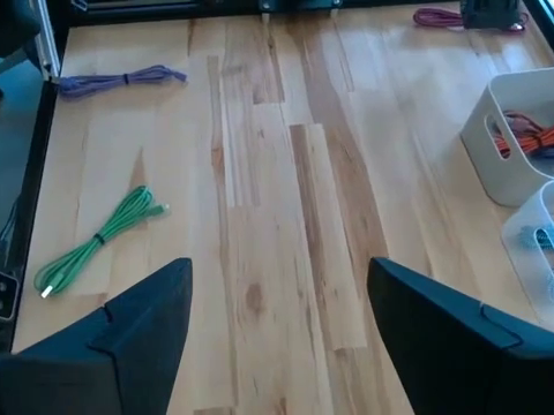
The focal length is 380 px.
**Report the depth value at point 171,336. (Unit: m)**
Approximately 0.084 m.

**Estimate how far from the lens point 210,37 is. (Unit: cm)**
Around 56.0 cm.

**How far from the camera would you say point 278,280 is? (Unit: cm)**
Somewhere near 40.2 cm.

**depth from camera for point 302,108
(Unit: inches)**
The depth is 20.0 in.

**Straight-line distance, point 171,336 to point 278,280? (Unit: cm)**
They're about 32.3 cm apart.

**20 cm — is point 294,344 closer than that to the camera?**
no

